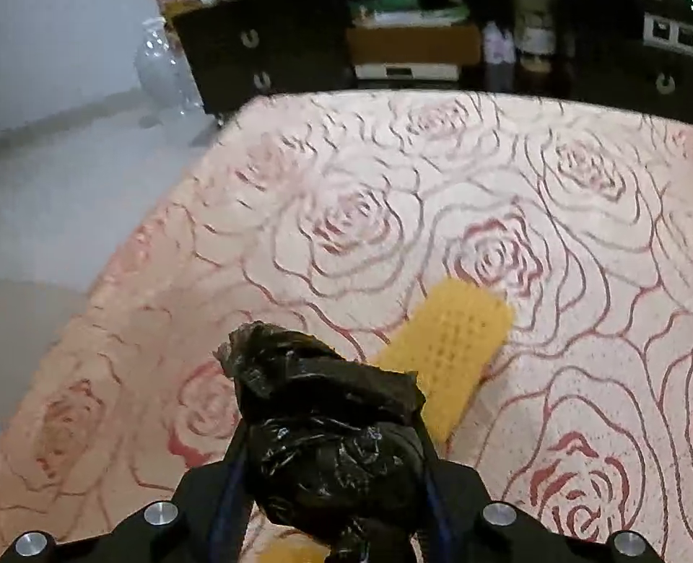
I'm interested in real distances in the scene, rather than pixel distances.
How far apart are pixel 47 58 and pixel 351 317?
2.57 meters

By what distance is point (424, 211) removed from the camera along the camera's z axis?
284 millimetres

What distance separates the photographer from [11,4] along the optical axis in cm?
153.2

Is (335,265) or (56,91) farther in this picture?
(56,91)

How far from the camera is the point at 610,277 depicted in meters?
0.22

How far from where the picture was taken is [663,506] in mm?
133

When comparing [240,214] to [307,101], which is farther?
[307,101]

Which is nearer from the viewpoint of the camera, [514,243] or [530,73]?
[514,243]

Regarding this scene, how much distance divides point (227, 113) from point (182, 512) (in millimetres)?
1452

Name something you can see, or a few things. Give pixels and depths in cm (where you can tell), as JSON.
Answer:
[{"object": "crumpled black plastic bag", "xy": [328, 441], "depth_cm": 9.0}, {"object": "yellow foam net", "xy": [451, 347]}]

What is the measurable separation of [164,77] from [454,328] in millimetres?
1730

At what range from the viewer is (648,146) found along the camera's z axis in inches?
12.36

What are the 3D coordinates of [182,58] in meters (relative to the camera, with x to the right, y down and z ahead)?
(-0.635, -0.901, 1.525)

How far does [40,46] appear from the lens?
1.74 m

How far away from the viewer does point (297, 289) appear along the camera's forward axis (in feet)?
0.82

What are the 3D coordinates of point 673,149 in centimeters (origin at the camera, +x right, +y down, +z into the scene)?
(29.4, -12.7, 31.0)

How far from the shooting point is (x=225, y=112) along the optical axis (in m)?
1.33

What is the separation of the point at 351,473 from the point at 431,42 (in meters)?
1.21
